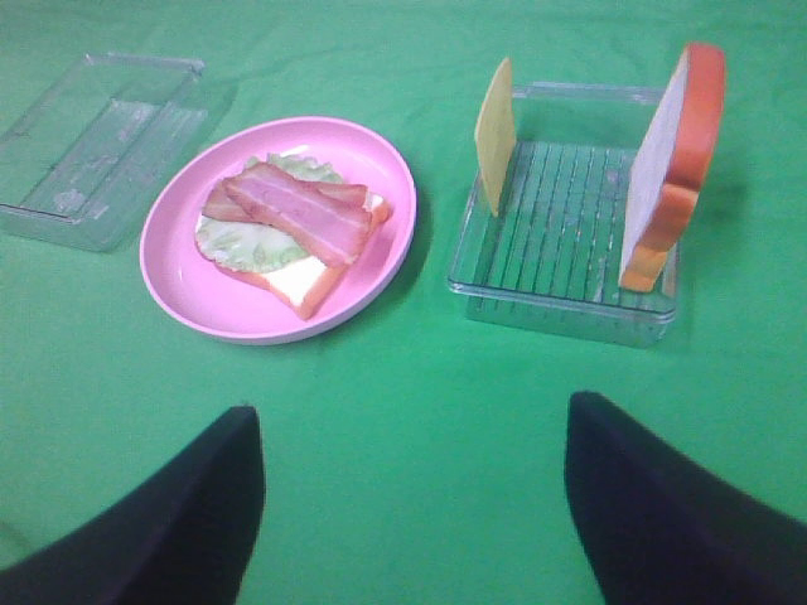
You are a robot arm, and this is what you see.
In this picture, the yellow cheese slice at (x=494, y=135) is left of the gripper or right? Right.
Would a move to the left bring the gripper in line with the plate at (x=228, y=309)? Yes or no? Yes.
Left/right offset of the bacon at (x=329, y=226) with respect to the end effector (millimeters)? 45 mm left.
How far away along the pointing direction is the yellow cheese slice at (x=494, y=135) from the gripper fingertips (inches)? 13.8 in.
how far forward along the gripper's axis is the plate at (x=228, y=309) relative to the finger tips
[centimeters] 31.3 cm.
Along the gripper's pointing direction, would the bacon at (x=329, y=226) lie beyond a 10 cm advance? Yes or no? Yes.
